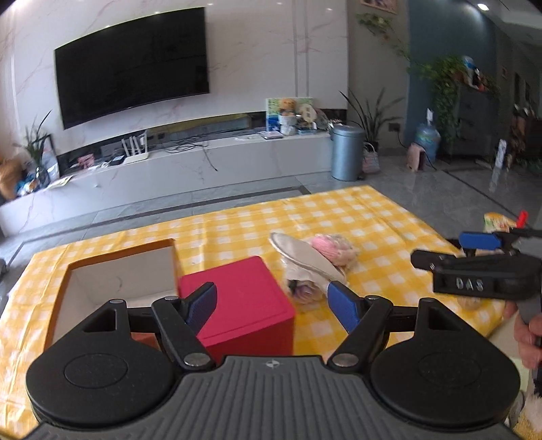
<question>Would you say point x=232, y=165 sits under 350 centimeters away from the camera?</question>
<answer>yes</answer>
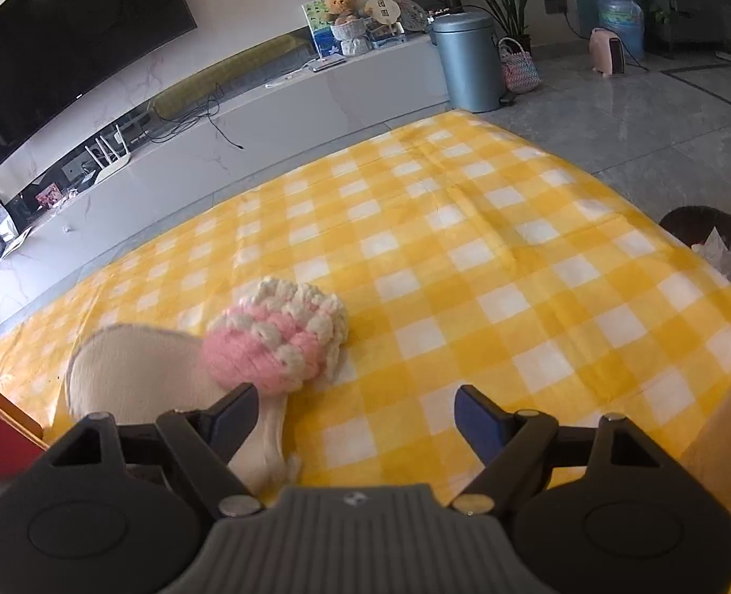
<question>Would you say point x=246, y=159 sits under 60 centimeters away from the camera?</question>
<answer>no</answer>
